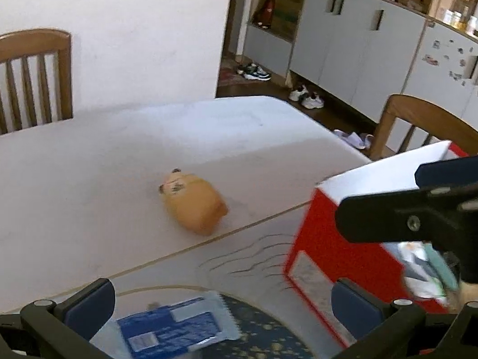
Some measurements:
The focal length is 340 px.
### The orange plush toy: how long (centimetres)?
7

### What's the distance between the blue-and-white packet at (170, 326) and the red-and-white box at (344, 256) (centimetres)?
15

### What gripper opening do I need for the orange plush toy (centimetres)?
5

